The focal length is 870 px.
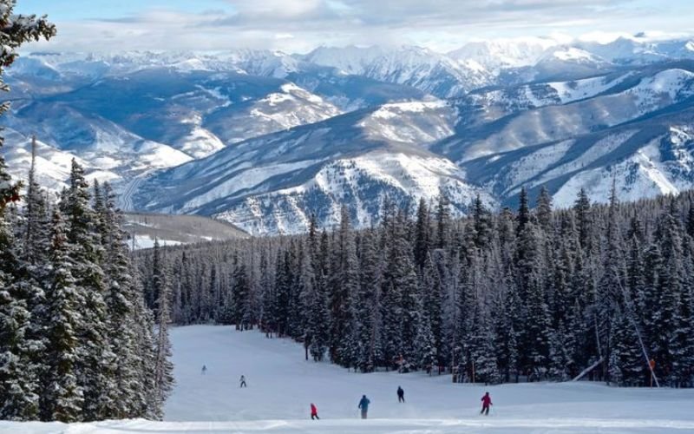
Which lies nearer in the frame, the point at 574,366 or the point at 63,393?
the point at 63,393

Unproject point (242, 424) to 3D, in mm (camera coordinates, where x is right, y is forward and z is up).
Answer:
(-4702, 38906, -9306)

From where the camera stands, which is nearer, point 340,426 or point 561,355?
point 340,426

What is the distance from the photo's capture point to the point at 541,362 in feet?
257

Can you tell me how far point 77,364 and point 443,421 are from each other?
17.0 meters

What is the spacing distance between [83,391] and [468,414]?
25000mm

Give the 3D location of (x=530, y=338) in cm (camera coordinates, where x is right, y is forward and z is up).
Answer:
(1677, 7906, -1114)

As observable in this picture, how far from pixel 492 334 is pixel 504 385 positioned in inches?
276

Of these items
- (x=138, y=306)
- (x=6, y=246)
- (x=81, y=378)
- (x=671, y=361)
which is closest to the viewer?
(x=6, y=246)

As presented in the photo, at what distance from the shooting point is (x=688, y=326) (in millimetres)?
66875

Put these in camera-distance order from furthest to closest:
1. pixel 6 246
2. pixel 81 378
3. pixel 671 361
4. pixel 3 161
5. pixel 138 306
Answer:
pixel 671 361 > pixel 138 306 > pixel 81 378 > pixel 6 246 > pixel 3 161

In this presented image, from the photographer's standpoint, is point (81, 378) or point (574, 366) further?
point (574, 366)

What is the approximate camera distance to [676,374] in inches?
2648

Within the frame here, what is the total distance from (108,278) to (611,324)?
1786 inches

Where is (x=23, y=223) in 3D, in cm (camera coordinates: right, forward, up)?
(-1534, 4106, -31)

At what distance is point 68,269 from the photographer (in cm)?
3681

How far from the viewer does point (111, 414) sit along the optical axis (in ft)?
137

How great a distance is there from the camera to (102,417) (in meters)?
40.6

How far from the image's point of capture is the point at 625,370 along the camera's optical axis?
224ft

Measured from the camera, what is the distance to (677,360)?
6675 centimetres

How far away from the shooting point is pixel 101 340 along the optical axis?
39.8m

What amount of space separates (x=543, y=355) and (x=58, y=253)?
5236cm

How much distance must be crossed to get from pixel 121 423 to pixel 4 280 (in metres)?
7.43
